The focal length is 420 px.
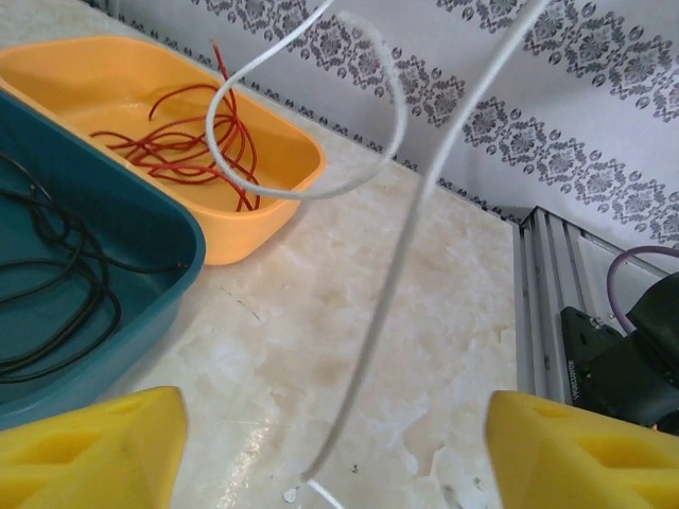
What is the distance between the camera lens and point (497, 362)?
35.7 cm

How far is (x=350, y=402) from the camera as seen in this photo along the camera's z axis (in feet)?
0.919

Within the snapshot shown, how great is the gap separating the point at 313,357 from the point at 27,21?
0.509 meters

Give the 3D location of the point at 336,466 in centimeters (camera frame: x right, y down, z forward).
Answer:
(0.3, 12.4, 24.8)

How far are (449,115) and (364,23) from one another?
6.50 inches

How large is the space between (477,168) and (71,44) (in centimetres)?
50.4

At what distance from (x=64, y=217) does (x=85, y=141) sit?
5.8 cm

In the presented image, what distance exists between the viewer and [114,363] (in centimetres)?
19.8

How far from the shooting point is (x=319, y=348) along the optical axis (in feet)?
0.995

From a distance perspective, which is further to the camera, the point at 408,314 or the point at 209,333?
the point at 408,314

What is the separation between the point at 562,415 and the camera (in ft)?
0.256

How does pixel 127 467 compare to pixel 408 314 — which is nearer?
pixel 127 467

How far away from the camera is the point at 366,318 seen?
34.0 centimetres

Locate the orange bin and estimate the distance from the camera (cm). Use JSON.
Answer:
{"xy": [292, 175], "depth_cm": 39.6}

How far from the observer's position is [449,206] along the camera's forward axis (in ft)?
1.704

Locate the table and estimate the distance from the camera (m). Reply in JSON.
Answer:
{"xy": [456, 350], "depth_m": 0.349}

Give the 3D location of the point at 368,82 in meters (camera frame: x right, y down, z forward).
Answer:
(0.051, -0.247, 0.585)

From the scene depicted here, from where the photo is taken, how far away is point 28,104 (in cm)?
27.4

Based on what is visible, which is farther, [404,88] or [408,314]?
[404,88]
